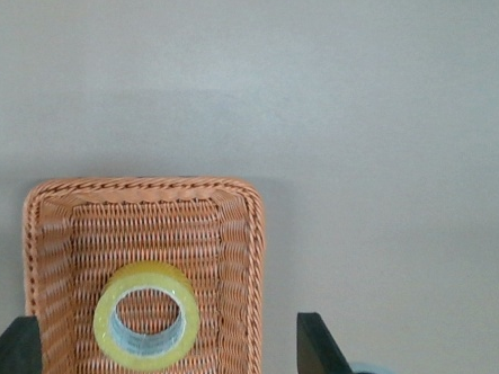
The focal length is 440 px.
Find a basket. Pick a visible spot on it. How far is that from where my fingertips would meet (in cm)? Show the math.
Where the fingertips would meet: at (168, 321), depth ≈ 16.4 cm
Basket: at (88, 225), depth ≈ 49.3 cm
Ahead = object depth - fingertip depth = 49.3 - 16.4 = 32.9 cm
Right of the fingertips ≈ -11.3 cm
Down from the fingertips ≈ 1.1 cm
Distance = √(ahead² + right² + down²) = √(32.9² + (-11.3)² + 1.1²) = 34.8 cm
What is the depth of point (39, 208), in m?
0.441
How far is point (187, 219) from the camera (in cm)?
50.0
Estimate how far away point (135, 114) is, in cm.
49.3
